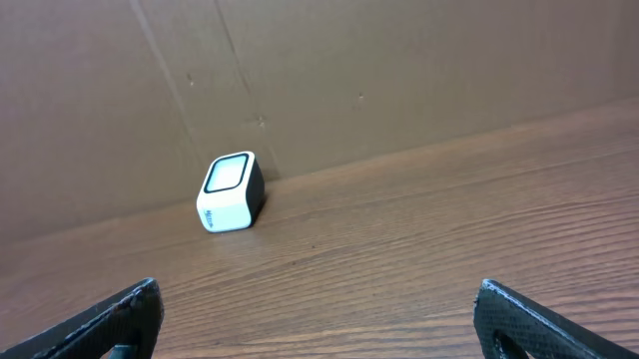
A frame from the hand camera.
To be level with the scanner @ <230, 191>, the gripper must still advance 0.384m.
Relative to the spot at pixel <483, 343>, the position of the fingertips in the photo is higher.
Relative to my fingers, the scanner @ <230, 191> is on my left.
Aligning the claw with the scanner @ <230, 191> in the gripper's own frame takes 0.139m left and 0.162m down.
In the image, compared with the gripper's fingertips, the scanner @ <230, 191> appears higher.
